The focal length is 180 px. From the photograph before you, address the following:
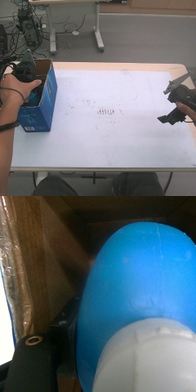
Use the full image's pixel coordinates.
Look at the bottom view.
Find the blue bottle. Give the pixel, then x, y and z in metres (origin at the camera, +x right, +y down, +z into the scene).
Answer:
(145, 290), at (0.019, -0.001, 0.069)

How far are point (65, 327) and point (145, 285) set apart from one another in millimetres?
37

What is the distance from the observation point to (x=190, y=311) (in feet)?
0.229

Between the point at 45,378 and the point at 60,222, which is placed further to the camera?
the point at 60,222

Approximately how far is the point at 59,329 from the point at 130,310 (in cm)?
3.1

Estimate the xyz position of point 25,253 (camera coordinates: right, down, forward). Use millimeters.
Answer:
(-28, -16, 74)

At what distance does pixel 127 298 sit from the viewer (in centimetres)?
7.0

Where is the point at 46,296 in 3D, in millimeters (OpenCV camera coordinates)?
(-22, 1, 79)

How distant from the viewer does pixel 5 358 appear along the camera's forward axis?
282 millimetres

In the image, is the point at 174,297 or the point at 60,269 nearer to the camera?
the point at 174,297

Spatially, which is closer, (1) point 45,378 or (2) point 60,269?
(1) point 45,378

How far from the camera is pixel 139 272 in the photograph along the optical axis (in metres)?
0.071

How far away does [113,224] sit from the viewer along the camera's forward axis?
218 millimetres

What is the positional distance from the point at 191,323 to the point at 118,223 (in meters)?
0.178

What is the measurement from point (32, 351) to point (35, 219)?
0.056m

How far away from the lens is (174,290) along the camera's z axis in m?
0.070

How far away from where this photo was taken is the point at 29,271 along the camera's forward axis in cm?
7.8

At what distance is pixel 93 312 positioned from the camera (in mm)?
77
